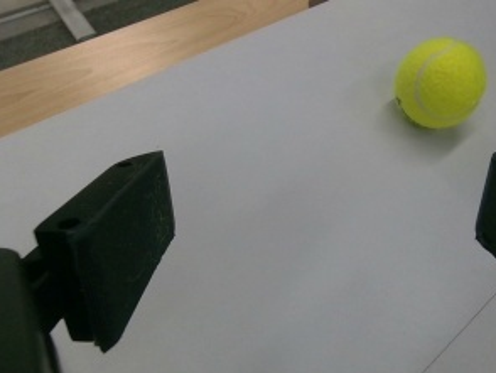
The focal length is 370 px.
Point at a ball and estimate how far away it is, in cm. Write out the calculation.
Location: (439, 81)
Edges: (410, 51), (471, 112)
Apparent size = √((471 - 410)² + (112 - 51)²) = 86 px
True size ≈ 6.3 cm
Depth = focal length × true size / apparent size = 370 × 6.3 / 86 = 27.1 cm
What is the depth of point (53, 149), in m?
0.26
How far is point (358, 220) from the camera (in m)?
0.25
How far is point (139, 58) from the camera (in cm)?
34.8
